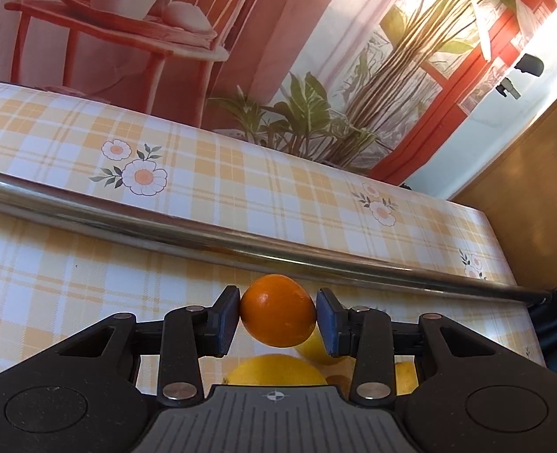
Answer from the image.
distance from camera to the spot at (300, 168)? 36.6 cm
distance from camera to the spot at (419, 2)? 42.4 cm
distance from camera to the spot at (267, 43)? 50.8 cm
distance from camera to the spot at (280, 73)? 55.9 cm
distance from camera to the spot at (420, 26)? 45.8 cm
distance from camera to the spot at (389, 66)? 53.0 cm
